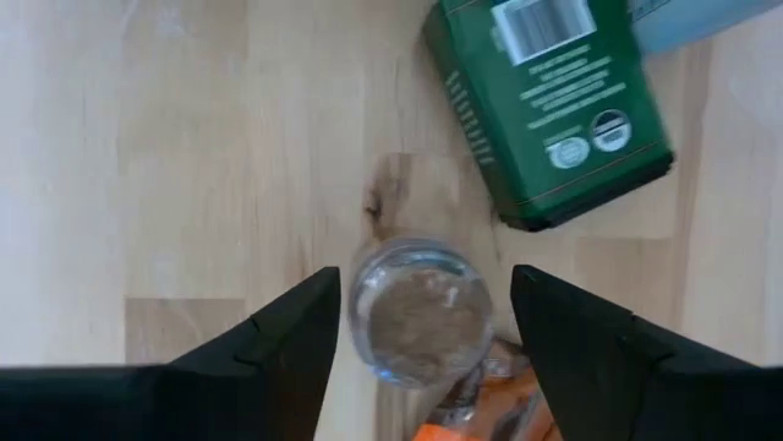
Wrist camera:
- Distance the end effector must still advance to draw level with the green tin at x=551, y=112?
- 0.034 metres
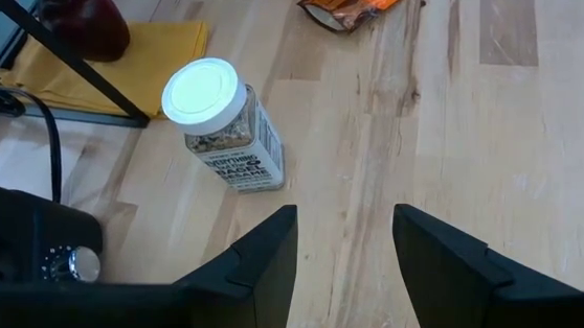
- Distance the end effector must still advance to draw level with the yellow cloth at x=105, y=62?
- 0.285 metres
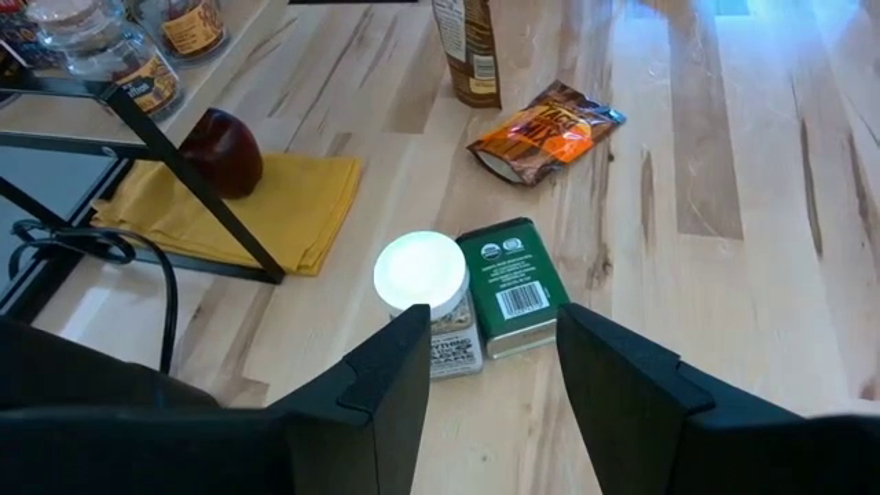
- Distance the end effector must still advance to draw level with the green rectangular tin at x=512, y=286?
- 0.165 metres
